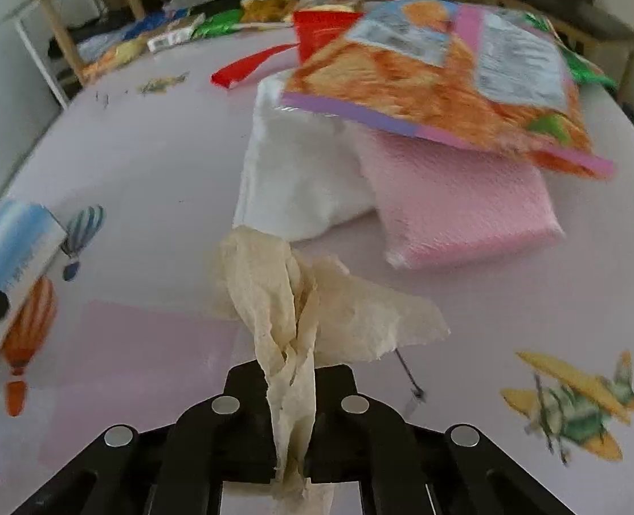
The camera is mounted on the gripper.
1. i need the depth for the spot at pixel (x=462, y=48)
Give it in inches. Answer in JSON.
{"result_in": 6.5}
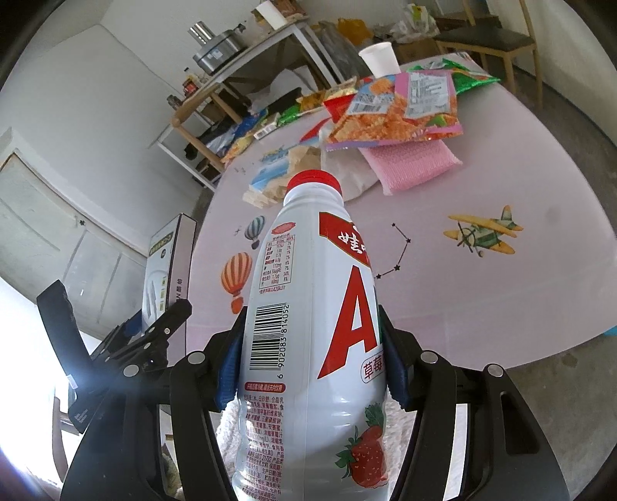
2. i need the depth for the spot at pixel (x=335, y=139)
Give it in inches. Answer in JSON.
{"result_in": 9.1}
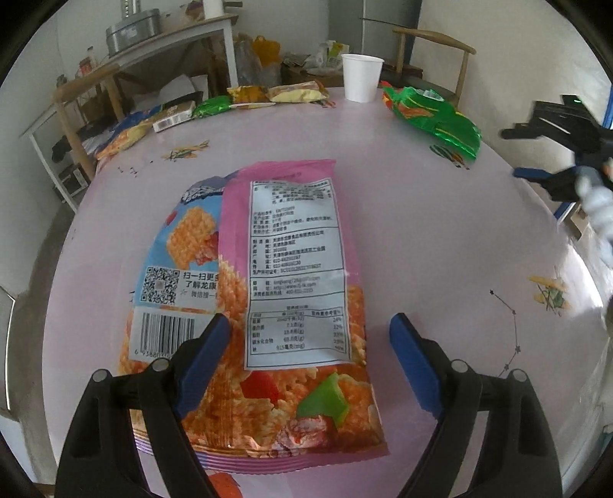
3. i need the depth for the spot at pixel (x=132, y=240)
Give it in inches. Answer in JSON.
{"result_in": 6.2}
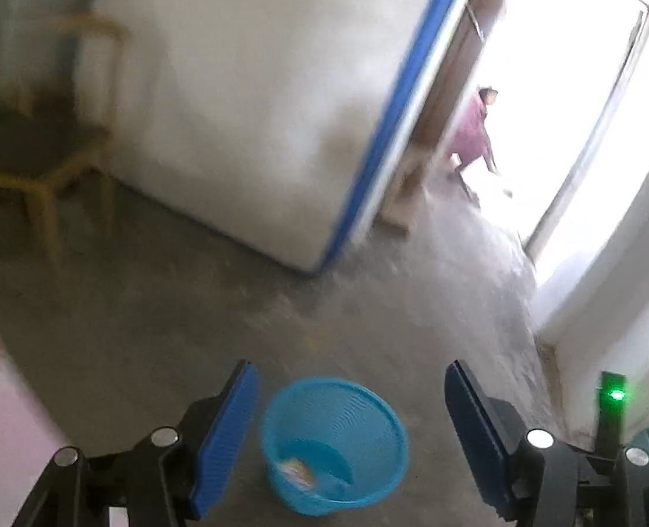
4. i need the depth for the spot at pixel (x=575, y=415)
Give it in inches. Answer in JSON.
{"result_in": 38.6}
